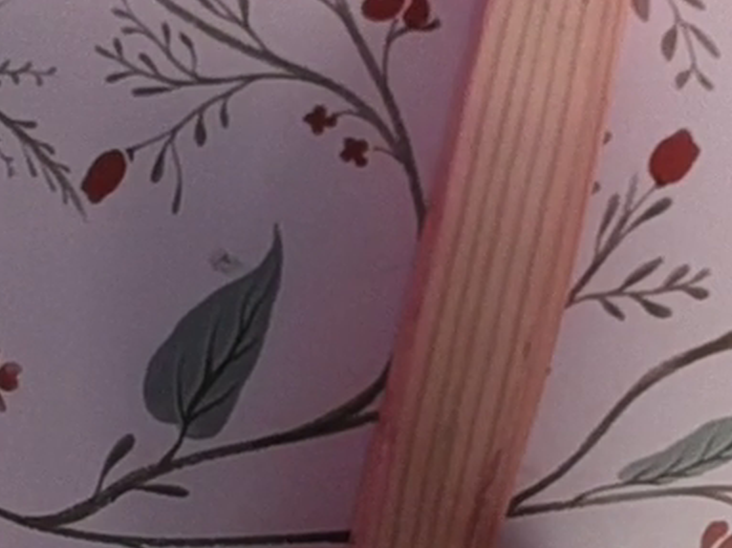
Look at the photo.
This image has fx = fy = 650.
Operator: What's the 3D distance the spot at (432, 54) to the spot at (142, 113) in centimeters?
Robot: That's roughly 4.3 cm.
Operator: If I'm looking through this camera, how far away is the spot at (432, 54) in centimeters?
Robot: 9.0 cm or so.
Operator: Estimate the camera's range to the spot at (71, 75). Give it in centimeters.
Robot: About 9.1 cm from the camera.
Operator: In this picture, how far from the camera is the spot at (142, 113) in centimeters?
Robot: Close to 9.1 cm.
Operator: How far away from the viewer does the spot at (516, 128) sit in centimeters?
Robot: Depth: 7.6 cm.
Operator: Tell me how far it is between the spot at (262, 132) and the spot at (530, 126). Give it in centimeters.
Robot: Close to 3.8 cm.
